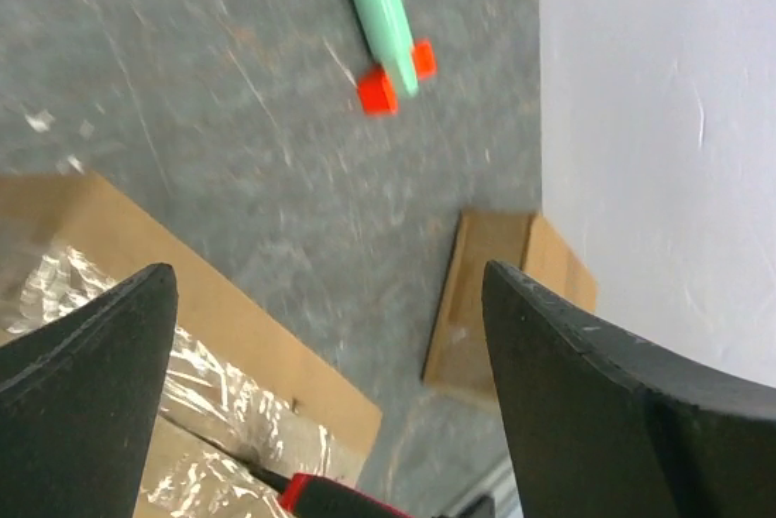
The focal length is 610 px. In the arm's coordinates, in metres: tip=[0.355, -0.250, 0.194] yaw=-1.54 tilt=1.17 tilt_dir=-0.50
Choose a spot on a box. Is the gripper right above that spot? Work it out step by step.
Box: pixel (512, 237)
Spot straight below the gripper: (10, 254)
Offset right in the image: about 0.397 m
Offset up in the image: about 0.000 m
Image right, in the arm's axes = (cos(yaw), sin(yaw)) = (cos(-1.54), sin(-1.54)) = (0.031, -1.000)
Image up, in the arm's axes = (-sin(yaw), cos(yaw)) = (1.000, 0.031)
Move = offset right * image right + offset up * image up = 0.397 * (0.031, -1.000) + 0.000 * (1.000, 0.031) = (0.012, -0.397) m
Target = tip + move = (0.355, -0.250) + (0.012, -0.397) = (0.367, -0.647) m
Length of the move = sqrt(0.012^2 + (-0.397)^2) = 0.397 m
Lined up (within 0.02 m)? 0.397 >= 0.02, so no
